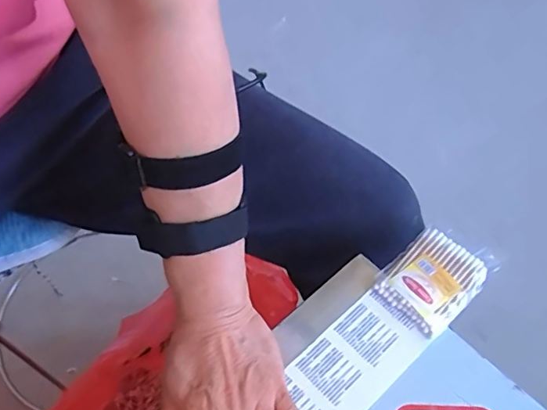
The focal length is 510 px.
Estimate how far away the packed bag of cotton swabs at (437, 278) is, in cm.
39.8
